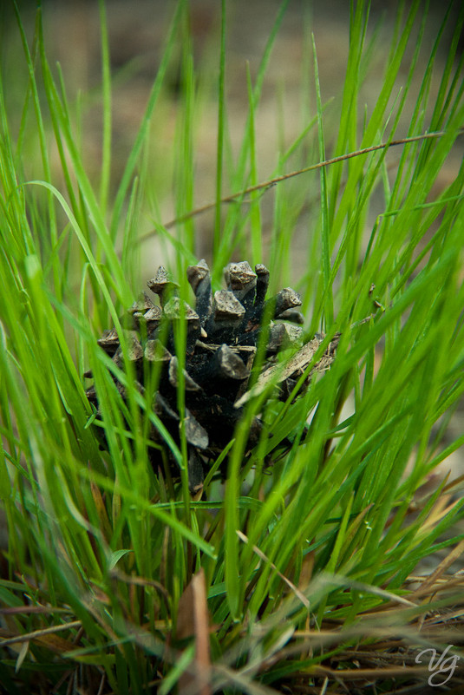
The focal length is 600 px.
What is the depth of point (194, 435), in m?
0.10
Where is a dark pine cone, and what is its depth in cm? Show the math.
Location: (210, 354)
Endpoints: (151, 460), (265, 267)
Apparent span = sqrt((265 - 151)**2 + (460 - 267)**2) = 224 px
True span ~ 4.2 cm
Distance from the camera = focal length * true span / apparent span = 600 * 4.2 / 224 = 11.2 cm
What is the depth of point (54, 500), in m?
0.10
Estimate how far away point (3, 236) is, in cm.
10.7
